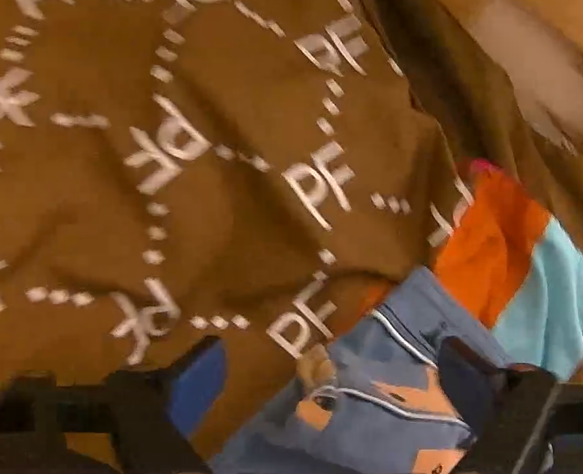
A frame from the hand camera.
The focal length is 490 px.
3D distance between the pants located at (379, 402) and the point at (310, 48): 151 mm
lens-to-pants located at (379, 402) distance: 183 mm
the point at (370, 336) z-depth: 200 mm
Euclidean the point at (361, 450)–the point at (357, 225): 91 mm
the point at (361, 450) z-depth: 175 mm
